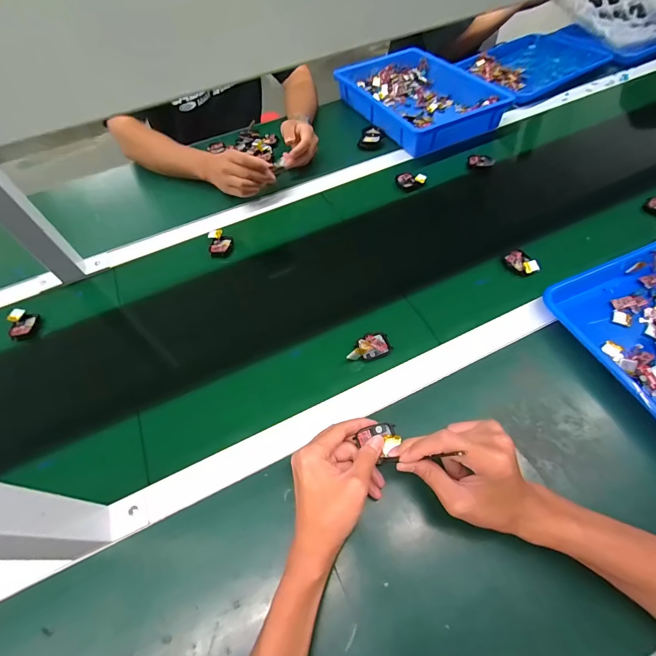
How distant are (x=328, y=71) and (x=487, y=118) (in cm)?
44.7

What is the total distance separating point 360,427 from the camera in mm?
383

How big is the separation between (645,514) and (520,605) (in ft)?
0.581

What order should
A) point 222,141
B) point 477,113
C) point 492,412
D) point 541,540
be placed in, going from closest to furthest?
1. point 541,540
2. point 492,412
3. point 477,113
4. point 222,141

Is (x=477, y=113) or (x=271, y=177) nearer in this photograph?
(x=271, y=177)

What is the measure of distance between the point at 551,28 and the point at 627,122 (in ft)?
2.516

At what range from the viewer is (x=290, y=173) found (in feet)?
2.391

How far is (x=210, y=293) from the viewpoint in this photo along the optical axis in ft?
2.827

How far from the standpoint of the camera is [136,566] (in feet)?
1.206

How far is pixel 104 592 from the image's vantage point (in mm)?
355

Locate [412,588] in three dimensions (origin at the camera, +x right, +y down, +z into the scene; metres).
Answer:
(0.083, 0.256, 0.340)

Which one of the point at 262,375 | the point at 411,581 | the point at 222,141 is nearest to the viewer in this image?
the point at 411,581

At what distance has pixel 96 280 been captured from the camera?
60.9 centimetres

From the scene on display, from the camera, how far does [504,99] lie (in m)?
0.727

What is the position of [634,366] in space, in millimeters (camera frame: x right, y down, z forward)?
(376, 48, 426)

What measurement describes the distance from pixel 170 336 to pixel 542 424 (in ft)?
2.488

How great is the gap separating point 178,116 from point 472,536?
3.334ft

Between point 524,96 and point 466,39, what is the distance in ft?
0.859

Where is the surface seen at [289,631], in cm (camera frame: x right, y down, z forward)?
(-3.1, 24.4, 27.9)

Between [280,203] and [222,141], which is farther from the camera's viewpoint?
[222,141]

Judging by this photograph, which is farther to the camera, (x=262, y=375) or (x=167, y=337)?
(x=167, y=337)

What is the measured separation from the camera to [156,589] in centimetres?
36.4

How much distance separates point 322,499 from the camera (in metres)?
0.323
